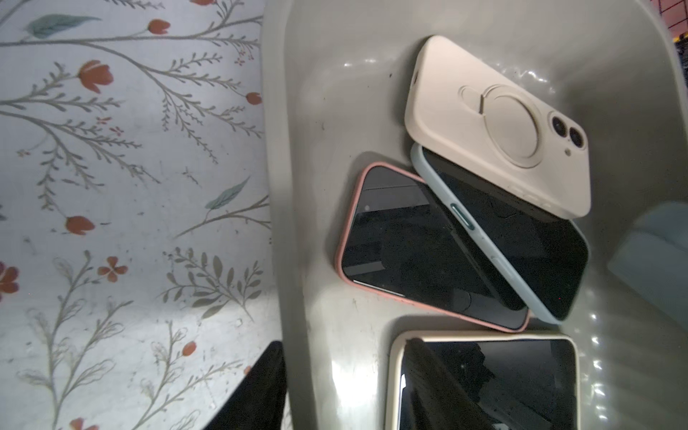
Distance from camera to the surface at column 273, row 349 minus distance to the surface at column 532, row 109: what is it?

-0.078 m

